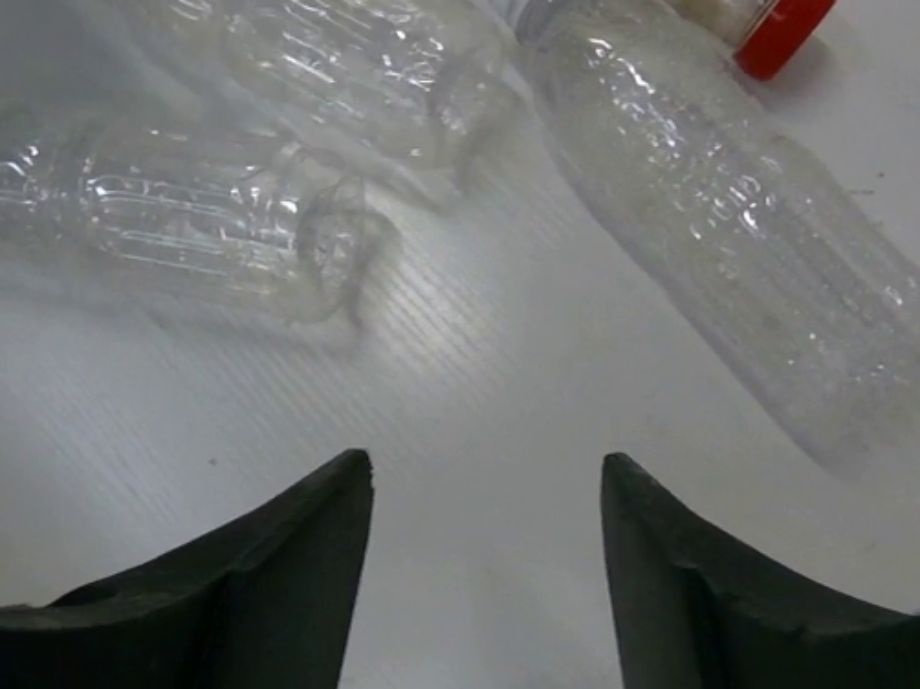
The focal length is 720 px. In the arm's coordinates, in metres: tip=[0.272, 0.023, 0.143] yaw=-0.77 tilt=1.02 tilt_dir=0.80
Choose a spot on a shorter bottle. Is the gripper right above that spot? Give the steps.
Shorter bottle: at (761, 0)
Spot straight below the gripper: (499, 474)
Gap right in the image ~ 0.100 m
Gap up in the image ~ 0.176 m
Image right, in the arm's axes = (cos(yaw), sin(yaw)) = (cos(-0.77), sin(-0.77)) = (0.718, -0.696)
Image up, in the arm's axes = (-sin(yaw), cos(yaw)) = (0.696, 0.718)
Move = gap right * image right + gap up * image up = 0.100 * (0.718, -0.696) + 0.176 * (0.696, 0.718) = (0.194, 0.057) m
Goal = tip + move = (0.272, 0.023) + (0.194, 0.057) = (0.466, 0.080) m
Distance to move = sqrt(0.194**2 + 0.057**2) = 0.202 m
Lined up (within 0.02 m)? 0.202 >= 0.02, so no
